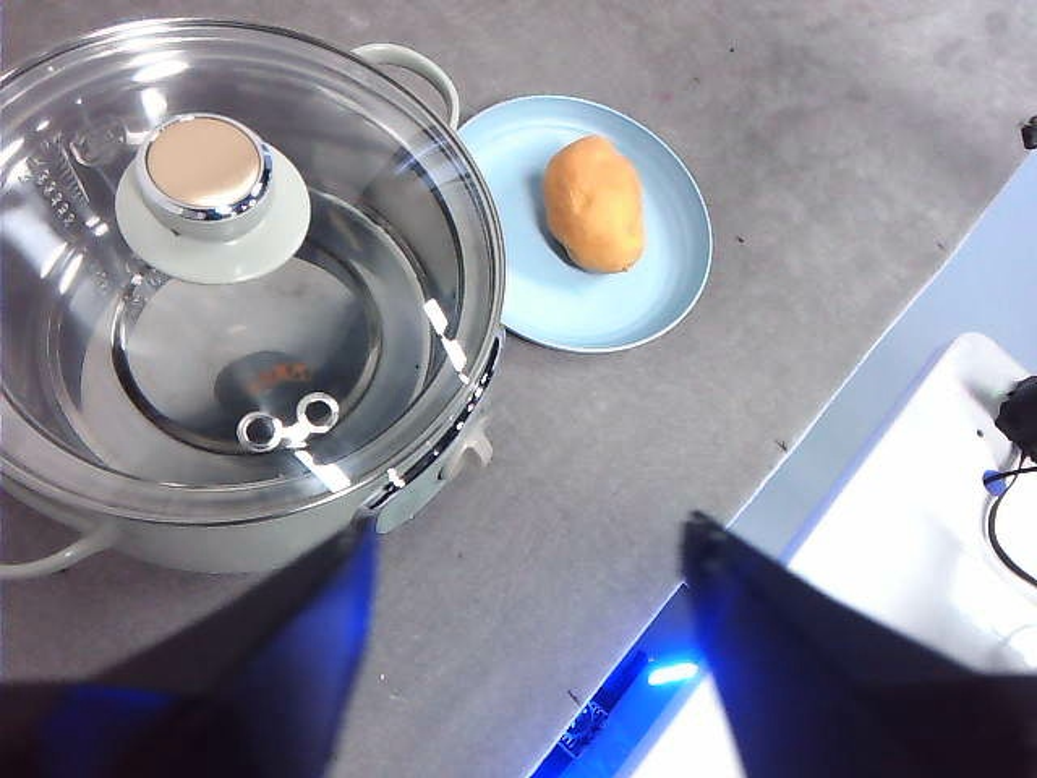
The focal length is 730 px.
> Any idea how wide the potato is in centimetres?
6.4
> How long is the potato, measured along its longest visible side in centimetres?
9.1
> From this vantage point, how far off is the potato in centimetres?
47.1
